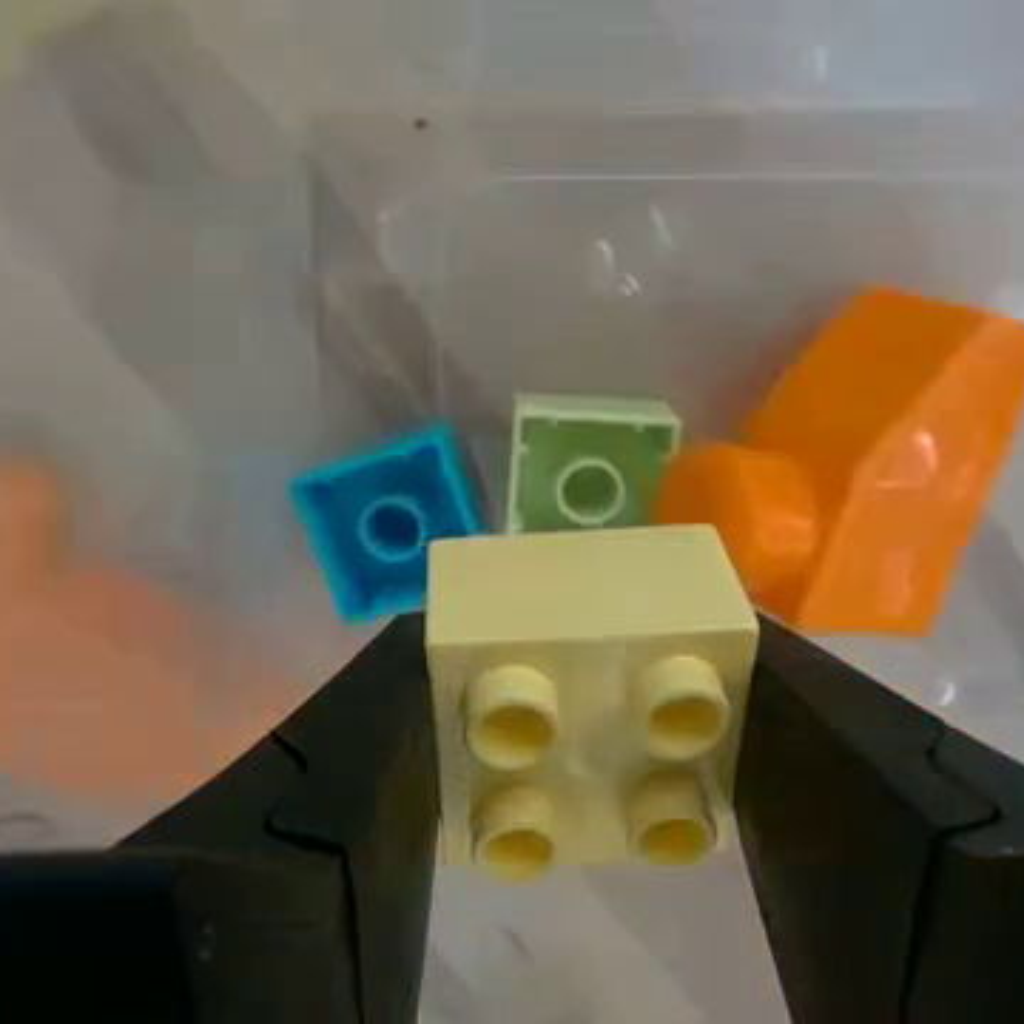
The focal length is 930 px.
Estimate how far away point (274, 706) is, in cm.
22.0
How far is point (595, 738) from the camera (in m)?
0.095
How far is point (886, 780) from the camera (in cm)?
6.7
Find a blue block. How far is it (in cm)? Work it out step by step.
Pixel: (388, 499)
Edge pixels: (317, 557), (472, 500)
Apparent size = sqrt((472 - 317)^2 + (557 - 500)^2) = 165 px
Actual size: about 3.3 cm
Depth = focal length * actual size / apparent size = 930 * 3.3 / 165 = 18.6 cm
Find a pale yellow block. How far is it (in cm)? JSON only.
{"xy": [590, 627], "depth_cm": 9.1}
